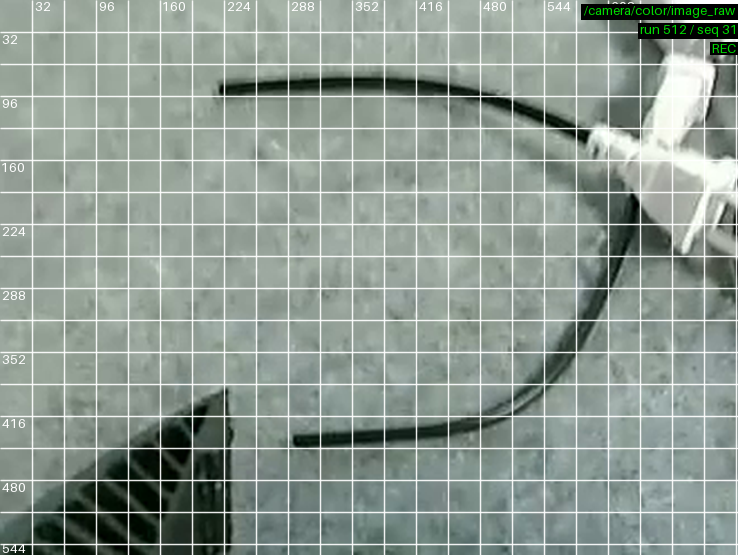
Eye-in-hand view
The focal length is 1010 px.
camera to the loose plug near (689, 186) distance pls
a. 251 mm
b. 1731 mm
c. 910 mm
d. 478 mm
a. 251 mm
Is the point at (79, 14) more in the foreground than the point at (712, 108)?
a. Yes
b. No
b. No
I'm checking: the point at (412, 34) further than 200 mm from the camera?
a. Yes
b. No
a. Yes
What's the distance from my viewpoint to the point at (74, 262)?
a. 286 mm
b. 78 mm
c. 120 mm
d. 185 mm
a. 286 mm
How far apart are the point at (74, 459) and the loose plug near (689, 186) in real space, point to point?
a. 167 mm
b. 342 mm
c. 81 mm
a. 167 mm
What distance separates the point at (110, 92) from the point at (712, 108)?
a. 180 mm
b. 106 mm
a. 180 mm
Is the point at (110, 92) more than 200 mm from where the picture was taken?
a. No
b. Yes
b. Yes
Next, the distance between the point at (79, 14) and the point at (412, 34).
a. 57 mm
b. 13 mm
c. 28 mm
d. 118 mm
d. 118 mm
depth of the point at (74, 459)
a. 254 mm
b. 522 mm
a. 254 mm
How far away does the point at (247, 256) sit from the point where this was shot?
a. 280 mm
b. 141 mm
a. 280 mm
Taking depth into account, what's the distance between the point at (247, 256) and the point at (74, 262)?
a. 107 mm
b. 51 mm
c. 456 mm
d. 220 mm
b. 51 mm
